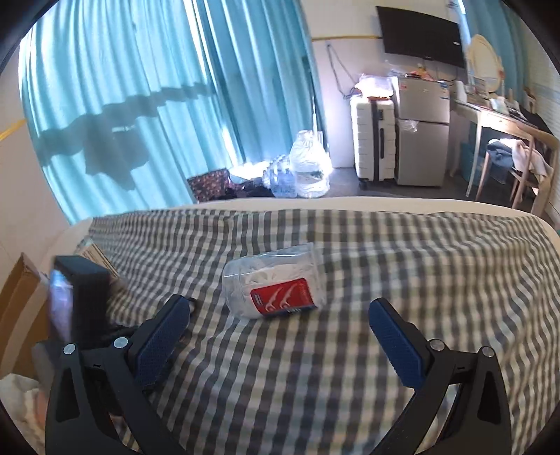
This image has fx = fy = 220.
Whats the length of the red label located at (x=290, y=296)
Report lengths in cm.
Answer:
4.7 centimetres
Given the small fridge located at (x=422, y=114) and the red label located at (x=290, y=296), return the one farther from the camera.
Answer:
the small fridge
